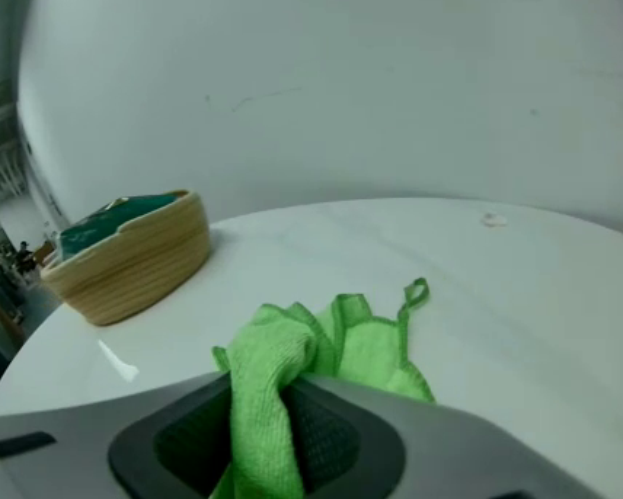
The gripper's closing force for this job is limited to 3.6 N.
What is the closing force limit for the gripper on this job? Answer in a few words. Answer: 3.6 N
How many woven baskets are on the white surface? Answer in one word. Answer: One
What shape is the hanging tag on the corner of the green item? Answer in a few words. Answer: A small loop
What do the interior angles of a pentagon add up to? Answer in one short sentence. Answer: The interior angles of a pentagon add up to 540 degrees.
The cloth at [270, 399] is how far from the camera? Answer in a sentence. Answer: Seen from the camera, the cloth at [270, 399] lies at a depth of 8.0 cm.
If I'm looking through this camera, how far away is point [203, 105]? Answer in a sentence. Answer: The range from the camera to point [203, 105] is 35.5 cm.
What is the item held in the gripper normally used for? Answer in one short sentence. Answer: It is normally used for wiping and cleaning surfaces.
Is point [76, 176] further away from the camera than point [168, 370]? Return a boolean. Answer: true
